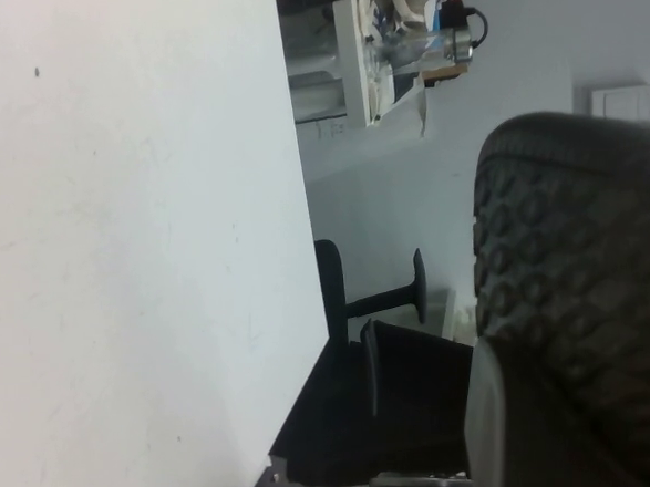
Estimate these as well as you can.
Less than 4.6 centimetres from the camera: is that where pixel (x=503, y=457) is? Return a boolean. false
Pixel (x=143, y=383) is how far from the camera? 38.2 centimetres
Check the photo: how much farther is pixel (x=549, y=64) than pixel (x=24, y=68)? 198.2 centimetres
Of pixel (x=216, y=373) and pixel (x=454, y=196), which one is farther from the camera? pixel (x=454, y=196)
